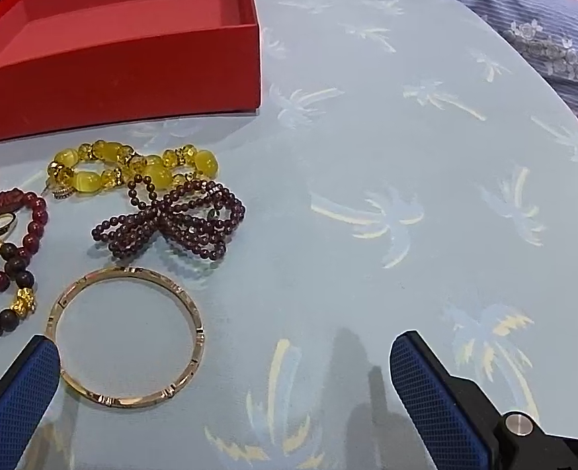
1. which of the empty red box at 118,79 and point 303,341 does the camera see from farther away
The empty red box at 118,79.
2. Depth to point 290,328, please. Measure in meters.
0.142 meters.
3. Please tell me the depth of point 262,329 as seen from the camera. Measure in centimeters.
14.2 centimeters.
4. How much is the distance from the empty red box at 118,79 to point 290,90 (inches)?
4.0 inches.
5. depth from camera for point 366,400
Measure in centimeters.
12.7 centimeters.
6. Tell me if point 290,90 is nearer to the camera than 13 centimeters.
No.
